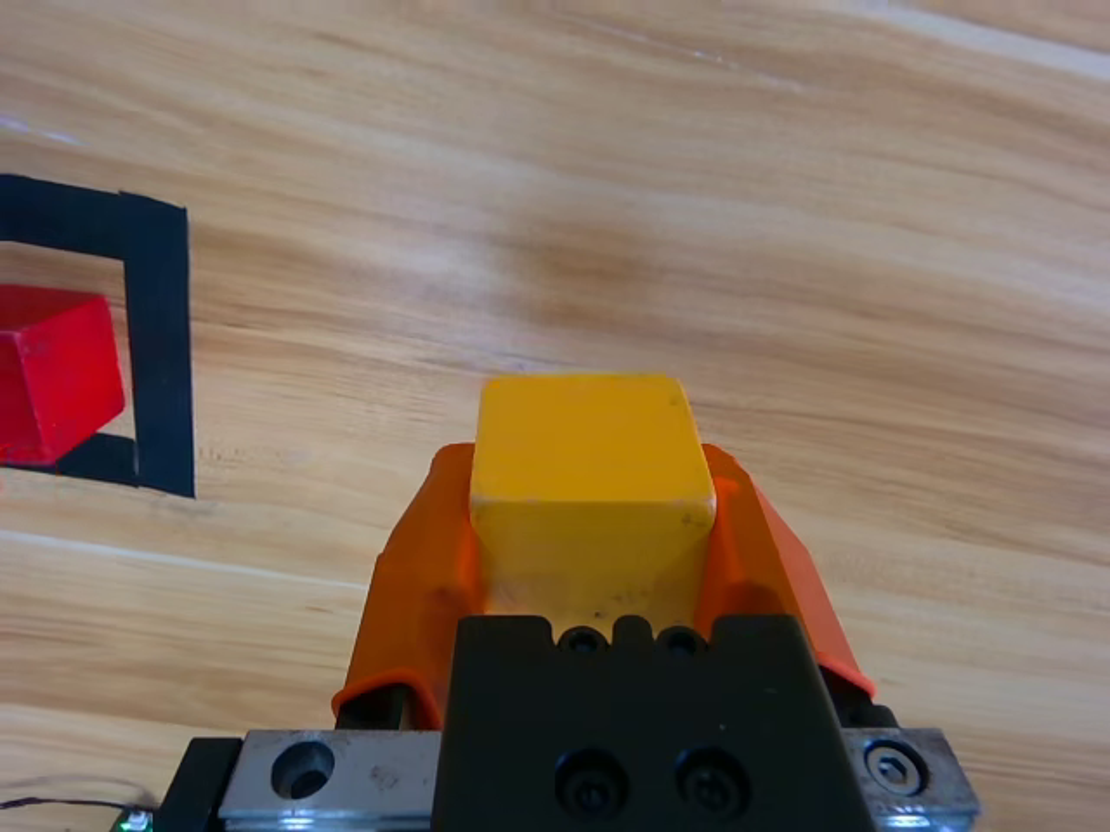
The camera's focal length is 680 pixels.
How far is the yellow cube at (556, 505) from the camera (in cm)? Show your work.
Physical size ≈ 4.3 cm
Edge pixels: (470, 507), (716, 502)
Apparent size = √((716 - 470)² + (507 - 502)²) = 246 px
Distance from the camera = focal length · physical size / apparent size = 680 · 4.3 / 246 = 11.9 cm
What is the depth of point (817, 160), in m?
0.194
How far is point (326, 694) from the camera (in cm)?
28.4
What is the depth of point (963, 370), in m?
0.222
